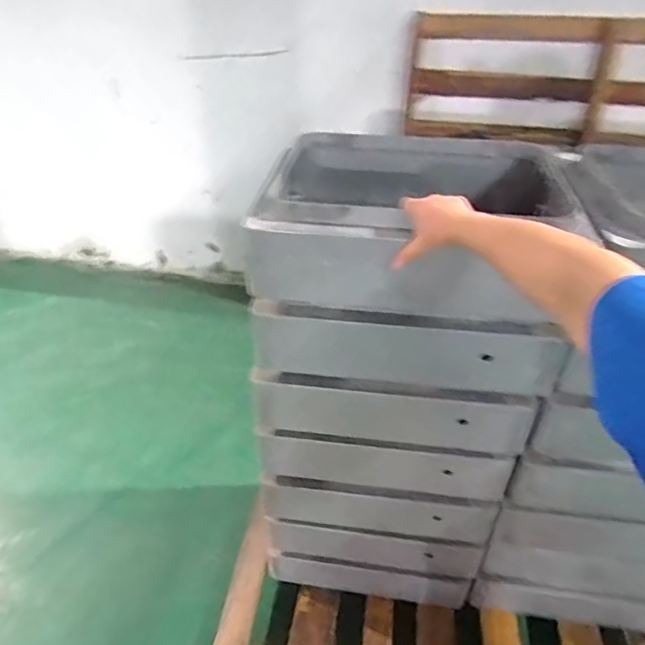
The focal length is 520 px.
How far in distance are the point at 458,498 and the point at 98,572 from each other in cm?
98.5

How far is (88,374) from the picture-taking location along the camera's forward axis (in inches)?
76.24

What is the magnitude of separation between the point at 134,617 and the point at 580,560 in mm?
1022

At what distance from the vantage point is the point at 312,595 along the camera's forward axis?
1172 mm

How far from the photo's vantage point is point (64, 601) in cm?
129.8

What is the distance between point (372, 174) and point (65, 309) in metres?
1.694

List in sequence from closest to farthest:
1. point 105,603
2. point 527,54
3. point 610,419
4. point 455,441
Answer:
point 610,419, point 455,441, point 105,603, point 527,54

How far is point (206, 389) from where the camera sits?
5.395ft

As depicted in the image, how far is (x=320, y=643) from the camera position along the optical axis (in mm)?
1103

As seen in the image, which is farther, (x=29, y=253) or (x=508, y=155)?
(x=29, y=253)

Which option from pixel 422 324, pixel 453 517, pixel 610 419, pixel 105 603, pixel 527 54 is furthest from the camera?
pixel 527 54

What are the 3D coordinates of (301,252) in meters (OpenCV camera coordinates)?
(-0.029, -0.094, 0.698)

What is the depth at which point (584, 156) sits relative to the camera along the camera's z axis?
87.3 centimetres

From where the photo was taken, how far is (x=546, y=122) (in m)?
1.774

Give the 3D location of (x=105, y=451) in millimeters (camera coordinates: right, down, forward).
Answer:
(-681, 403, 1636)

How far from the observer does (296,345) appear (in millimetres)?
785

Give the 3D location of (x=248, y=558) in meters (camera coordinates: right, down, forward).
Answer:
(-0.183, 0.583, 1.287)

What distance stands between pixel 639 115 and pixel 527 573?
1.430 meters

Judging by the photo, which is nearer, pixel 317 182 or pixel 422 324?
pixel 422 324

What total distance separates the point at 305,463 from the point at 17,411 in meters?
1.308

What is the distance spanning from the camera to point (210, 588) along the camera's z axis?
1311 millimetres

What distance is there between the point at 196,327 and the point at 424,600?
4.081 feet

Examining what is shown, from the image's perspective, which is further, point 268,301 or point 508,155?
point 508,155
